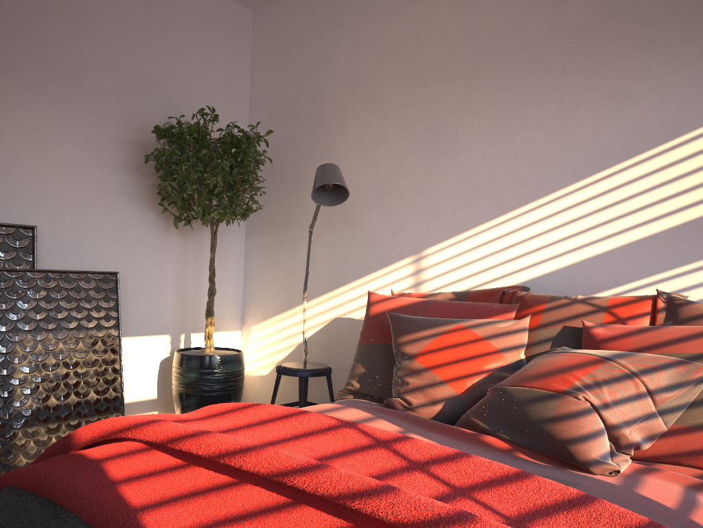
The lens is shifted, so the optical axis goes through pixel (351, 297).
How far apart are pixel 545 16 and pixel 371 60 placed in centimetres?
108

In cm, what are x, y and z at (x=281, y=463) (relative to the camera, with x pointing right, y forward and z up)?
(-15, 130, -35)

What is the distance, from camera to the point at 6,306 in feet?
9.92

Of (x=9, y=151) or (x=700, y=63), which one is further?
(x=9, y=151)

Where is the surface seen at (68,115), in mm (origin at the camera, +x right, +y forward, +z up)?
(-1579, 3390, 1015)

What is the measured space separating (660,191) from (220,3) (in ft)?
10.2

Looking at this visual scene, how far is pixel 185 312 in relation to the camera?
4.05 meters

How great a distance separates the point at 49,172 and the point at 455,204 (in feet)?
7.30

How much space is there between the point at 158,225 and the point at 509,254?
218 cm

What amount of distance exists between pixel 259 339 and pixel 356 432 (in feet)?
9.09

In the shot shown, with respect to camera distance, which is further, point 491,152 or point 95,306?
point 95,306

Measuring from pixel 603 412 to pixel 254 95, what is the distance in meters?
3.42

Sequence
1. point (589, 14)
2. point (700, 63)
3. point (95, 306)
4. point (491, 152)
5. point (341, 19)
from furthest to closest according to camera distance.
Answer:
point (341, 19)
point (95, 306)
point (491, 152)
point (589, 14)
point (700, 63)

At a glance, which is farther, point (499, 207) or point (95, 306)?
point (95, 306)

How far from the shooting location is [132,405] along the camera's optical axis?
378 centimetres

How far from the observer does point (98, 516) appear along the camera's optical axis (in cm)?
134

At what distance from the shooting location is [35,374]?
3104 millimetres

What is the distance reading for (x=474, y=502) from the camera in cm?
128

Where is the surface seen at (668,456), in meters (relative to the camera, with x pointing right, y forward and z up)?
(0.97, 1.86, -0.49)

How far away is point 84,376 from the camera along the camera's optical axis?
330 cm

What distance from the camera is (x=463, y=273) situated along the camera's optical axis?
3.27 meters

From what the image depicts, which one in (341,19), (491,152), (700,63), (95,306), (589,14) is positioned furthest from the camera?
(341,19)

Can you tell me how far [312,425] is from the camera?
1.70 m
